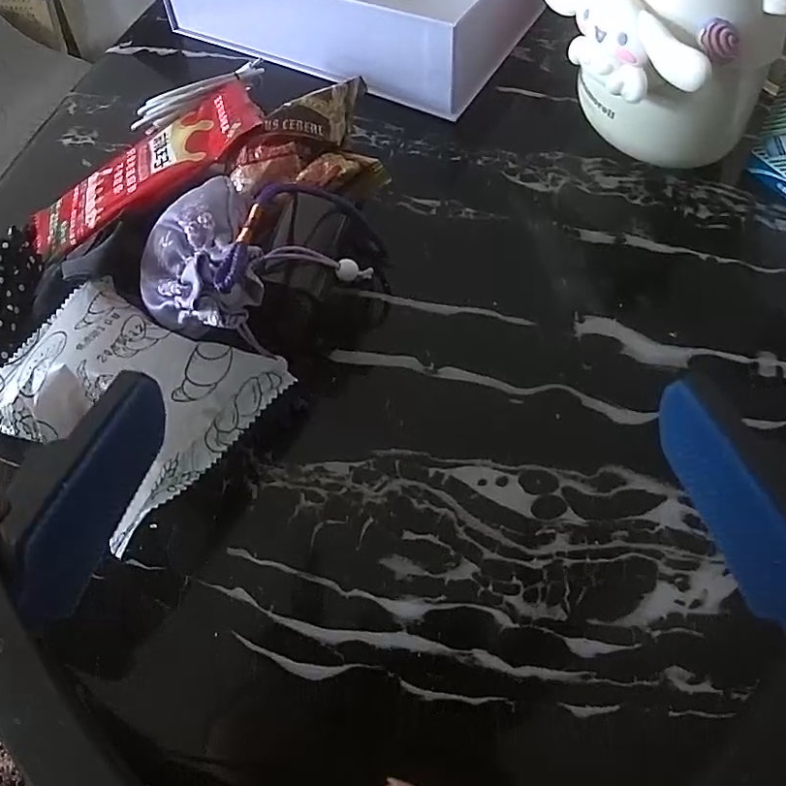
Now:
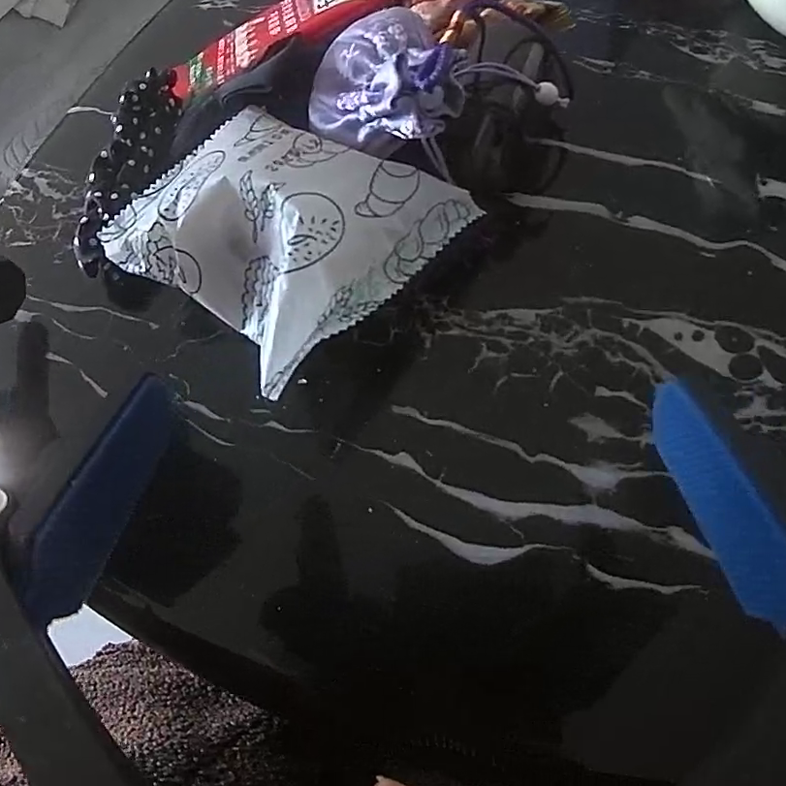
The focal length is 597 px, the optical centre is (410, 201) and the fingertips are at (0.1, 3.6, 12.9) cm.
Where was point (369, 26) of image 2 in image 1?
[183, 213]
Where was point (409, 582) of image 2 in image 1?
[252, 693]
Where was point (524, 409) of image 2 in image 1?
[339, 552]
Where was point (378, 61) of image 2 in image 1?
[188, 253]
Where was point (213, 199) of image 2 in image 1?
[58, 383]
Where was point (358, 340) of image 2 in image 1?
[192, 497]
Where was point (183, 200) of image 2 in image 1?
[36, 380]
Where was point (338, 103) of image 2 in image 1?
[159, 288]
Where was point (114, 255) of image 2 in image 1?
out of view
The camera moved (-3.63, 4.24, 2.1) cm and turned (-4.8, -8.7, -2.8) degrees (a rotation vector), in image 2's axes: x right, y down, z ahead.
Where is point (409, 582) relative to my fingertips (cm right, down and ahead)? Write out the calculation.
Same point in image 1: (252, 693)
Lens distortion: too large to triangulate
Depth by eye ≈ 14.2 cm
Right of the camera ≈ 0.0 cm
Down from the camera ≈ 10.7 cm
Offset = (right, down, depth) − fingertips = (0.0, 10.7, 14.2) − (0.1, 3.6, 12.9) = (-0.1, 7.1, 1.3) cm
Between the fingers? no
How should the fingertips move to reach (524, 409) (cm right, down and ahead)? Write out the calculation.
Same point in image 1: (339, 552)
Lens distortion: too large to triangulate
Depth by eye ≈ 17.1 cm
Right of the camera ≈ 3.5 cm
Down from the camera ≈ 6.3 cm
Offset = (right, down, depth) − fingertips = (3.5, 6.3, 17.1) − (0.1, 3.6, 12.9) = (3.4, 2.7, 4.2) cm
Between the fingers? no
